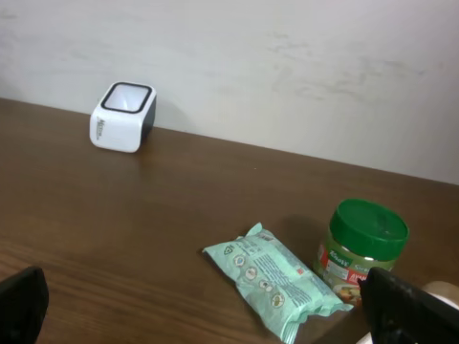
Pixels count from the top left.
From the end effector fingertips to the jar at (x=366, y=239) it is 22.8 centimetres.
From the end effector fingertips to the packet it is 19.5 centimetres.
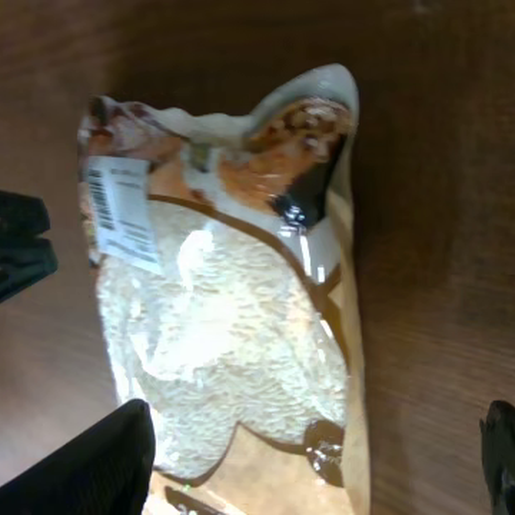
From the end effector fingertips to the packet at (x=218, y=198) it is 6.9 centimetres.
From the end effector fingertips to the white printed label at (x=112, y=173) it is 11.4 centimetres.
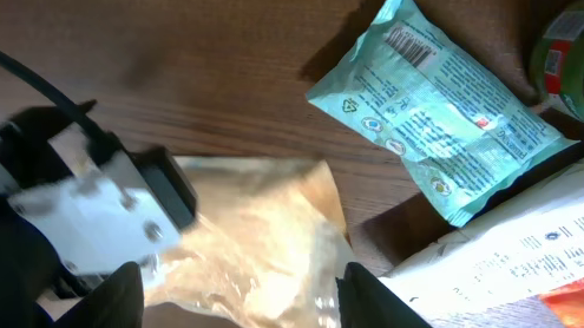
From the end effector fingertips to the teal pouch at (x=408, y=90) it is 16.0 centimetres.
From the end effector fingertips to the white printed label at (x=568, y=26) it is 20.5 centimetres.
